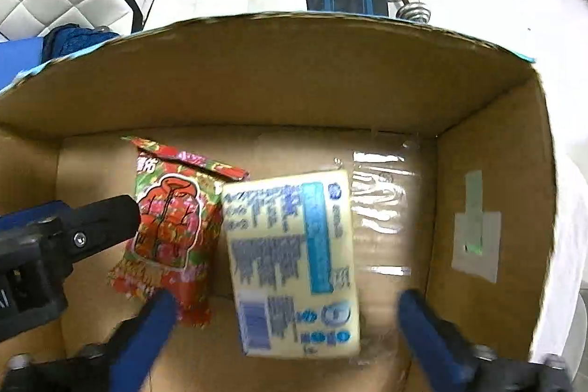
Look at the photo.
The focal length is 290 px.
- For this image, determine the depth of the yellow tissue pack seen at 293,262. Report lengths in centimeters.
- Approximately 12.5cm.
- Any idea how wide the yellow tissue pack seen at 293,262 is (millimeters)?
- Looks like 57mm.
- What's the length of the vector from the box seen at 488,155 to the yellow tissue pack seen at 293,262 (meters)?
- It comes to 0.099m.
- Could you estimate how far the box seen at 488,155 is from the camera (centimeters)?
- The camera is 10.0cm from the box seen at 488,155.
